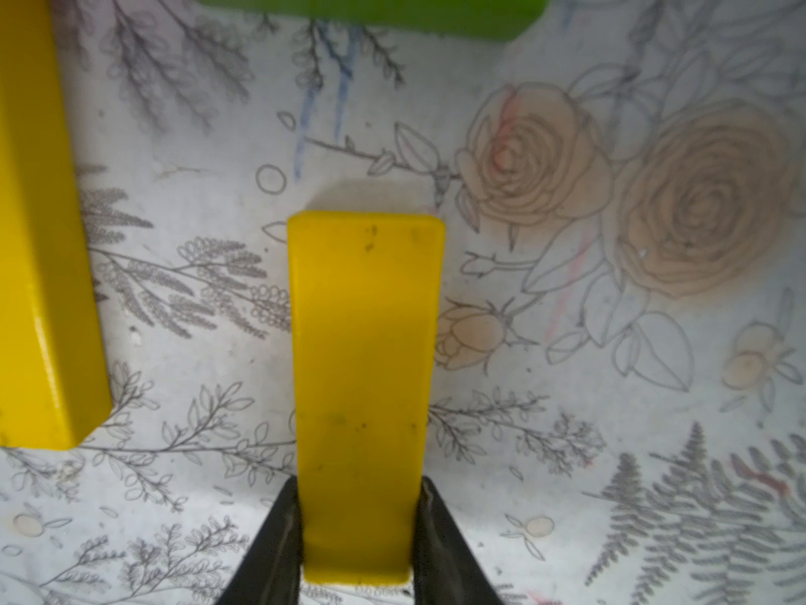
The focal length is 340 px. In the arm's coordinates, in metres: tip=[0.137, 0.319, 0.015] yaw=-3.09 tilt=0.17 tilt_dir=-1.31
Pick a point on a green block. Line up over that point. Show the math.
Green block: pixel (495, 19)
Going straight down, the gripper lands at: (360, 495)
Offset right in the image ≈ 0.023 m
Offset up in the image ≈ 0.102 m
Image right, in the arm's axes = (cos(yaw), sin(yaw)) = (cos(-3.09), sin(-3.09)) = (-0.999, -0.052)
Image up, in the arm's axes = (-sin(yaw), cos(yaw)) = (0.052, -0.999)
Move = offset right × image right + offset up × image up = 0.023 × (-0.999, -0.052) + 0.102 × (0.052, -0.999) = (-0.018, -0.103) m
Goal = tip + move = (0.137, 0.319) + (-0.018, -0.103) = (0.119, 0.216) m
Length of the move = √((-0.018)² + (-0.103)²) = 0.105 m
Lined up before the move (within 0.02 m)? 0.105 ≥ 0.02, so no
